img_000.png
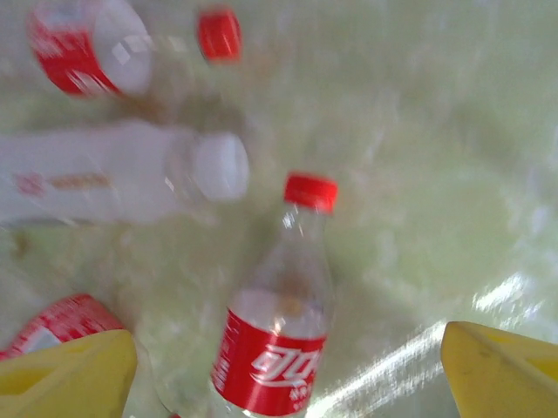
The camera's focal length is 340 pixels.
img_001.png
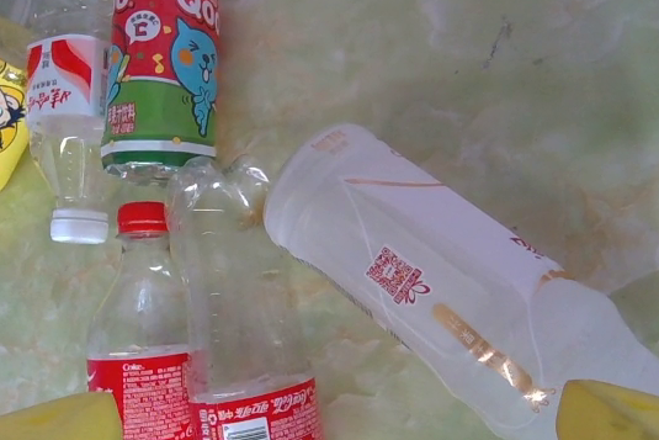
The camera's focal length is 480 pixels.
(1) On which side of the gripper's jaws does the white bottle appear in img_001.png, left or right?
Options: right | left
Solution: right
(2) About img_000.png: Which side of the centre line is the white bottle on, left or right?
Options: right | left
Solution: left
